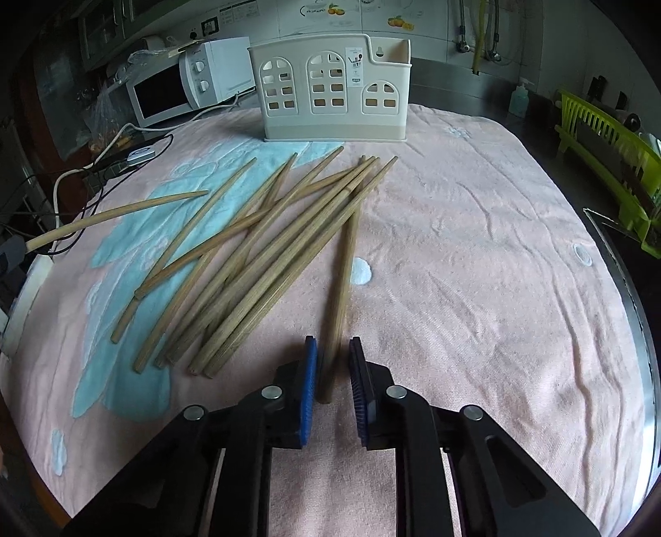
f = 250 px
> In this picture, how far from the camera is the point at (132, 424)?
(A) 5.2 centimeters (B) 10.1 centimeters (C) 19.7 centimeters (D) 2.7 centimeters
B
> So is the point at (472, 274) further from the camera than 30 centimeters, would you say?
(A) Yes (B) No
B
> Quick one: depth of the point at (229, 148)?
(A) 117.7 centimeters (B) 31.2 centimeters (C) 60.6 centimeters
B
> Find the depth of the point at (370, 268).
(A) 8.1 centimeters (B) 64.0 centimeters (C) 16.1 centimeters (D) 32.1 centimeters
C
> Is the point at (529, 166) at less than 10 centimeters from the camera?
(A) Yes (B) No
B
